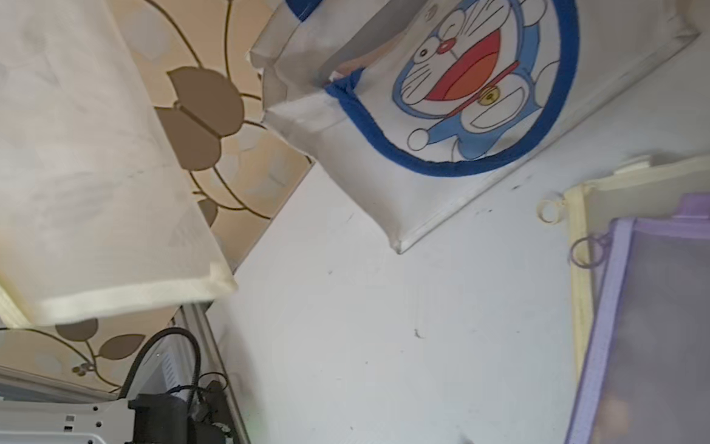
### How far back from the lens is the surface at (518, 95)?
Somewhere near 405 mm.

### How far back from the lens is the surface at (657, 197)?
Somewhere near 387 mm.

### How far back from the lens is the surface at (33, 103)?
Somewhere near 134 mm.

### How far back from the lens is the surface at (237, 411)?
Somewhere near 565 mm.

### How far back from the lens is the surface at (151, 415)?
Somewhere near 449 mm.

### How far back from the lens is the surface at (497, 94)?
Somewhere near 399 mm.

